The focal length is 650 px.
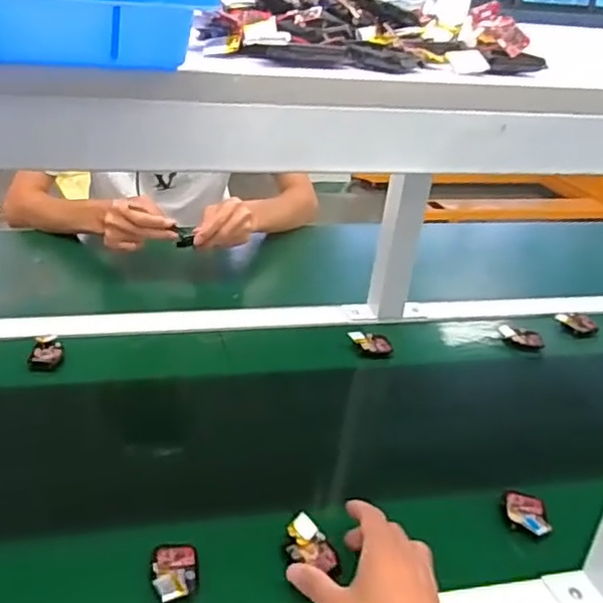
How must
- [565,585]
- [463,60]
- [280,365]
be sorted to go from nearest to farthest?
[463,60] → [565,585] → [280,365]

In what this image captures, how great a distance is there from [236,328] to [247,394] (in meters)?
0.284

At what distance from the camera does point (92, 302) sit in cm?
97.5

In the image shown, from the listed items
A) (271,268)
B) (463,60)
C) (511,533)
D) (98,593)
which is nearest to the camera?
(463,60)

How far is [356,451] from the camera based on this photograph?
1.074 m

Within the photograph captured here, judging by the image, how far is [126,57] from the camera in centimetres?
28.9

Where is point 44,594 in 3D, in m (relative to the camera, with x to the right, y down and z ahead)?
(-0.204, 0.227, 0.529)

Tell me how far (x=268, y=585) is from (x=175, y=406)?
61.0 centimetres

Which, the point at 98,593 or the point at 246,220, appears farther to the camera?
the point at 246,220

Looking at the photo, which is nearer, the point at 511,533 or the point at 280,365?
the point at 511,533

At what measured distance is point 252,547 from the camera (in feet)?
1.945

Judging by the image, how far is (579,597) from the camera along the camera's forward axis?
60.9cm

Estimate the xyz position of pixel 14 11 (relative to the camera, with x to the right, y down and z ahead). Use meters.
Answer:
(-0.128, -0.129, 0.261)

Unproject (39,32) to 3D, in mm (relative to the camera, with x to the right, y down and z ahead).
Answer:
(-119, -122, 270)

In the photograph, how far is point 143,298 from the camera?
99.6cm

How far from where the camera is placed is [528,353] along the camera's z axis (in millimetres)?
938

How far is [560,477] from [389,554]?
513 millimetres

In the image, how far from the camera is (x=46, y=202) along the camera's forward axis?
39.42 inches

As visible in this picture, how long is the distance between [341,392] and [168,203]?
464 mm

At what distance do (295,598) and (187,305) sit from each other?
20.04 inches

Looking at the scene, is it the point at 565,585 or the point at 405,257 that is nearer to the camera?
the point at 565,585

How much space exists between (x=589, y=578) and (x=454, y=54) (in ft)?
1.481

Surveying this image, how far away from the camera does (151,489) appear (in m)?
1.143
